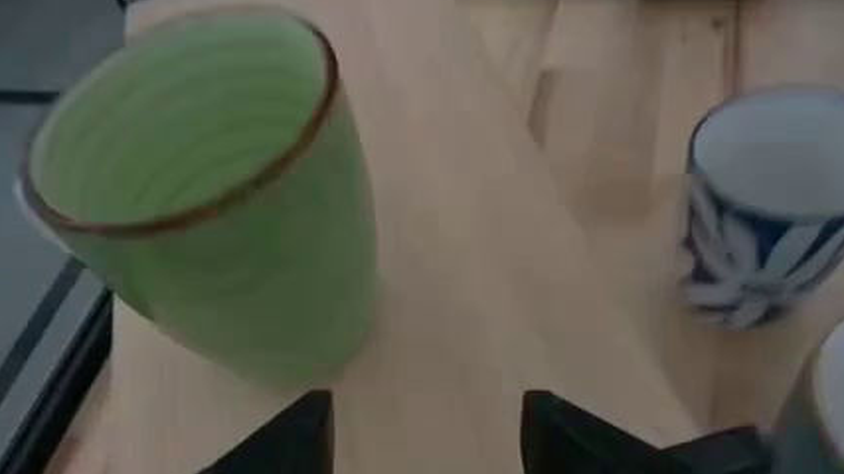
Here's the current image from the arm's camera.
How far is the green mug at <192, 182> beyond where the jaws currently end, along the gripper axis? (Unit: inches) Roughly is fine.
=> 4 inches
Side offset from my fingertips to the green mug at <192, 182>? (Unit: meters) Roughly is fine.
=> 0.07 meters left
